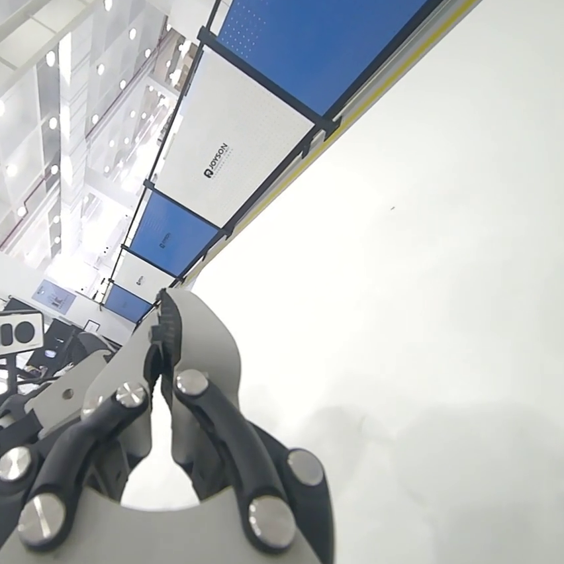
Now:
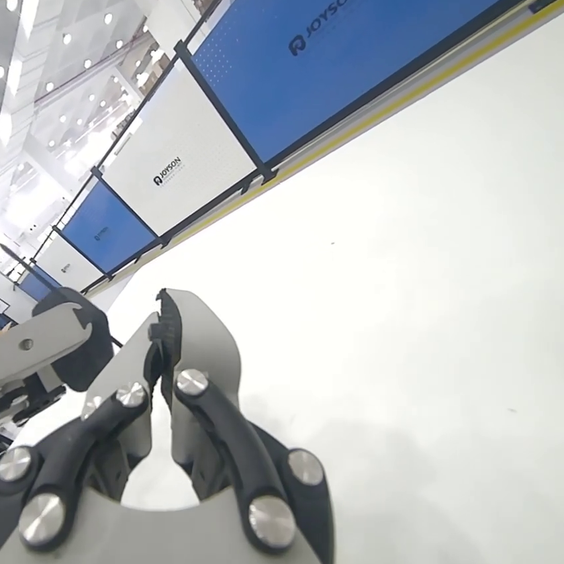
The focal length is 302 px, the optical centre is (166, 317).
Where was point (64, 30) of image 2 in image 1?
[97, 63]
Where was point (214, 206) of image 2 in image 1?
[275, 180]
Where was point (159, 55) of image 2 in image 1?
[187, 47]
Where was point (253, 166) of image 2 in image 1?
[310, 124]
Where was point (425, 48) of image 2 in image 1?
out of view
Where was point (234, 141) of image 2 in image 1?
[282, 105]
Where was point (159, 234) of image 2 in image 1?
[220, 225]
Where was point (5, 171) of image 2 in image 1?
[74, 207]
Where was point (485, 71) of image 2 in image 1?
out of view
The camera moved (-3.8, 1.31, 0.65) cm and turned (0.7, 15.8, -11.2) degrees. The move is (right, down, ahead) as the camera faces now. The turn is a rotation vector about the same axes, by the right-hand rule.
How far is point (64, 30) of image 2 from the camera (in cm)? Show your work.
Match in image 1: (97, 63)
Lens distortion: too large to triangulate
Depth ≈ 586.3 cm
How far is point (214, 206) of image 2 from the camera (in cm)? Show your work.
Match in image 1: (275, 180)
Lens distortion: small
Corrected for the turn = (275, 180) rotated by (-0.7, -15.8, 11.2) degrees = (209, 208)
Shift in x = 209 - 214 = -5 px, too small to triangulate
Depth ≈ 270.4 cm
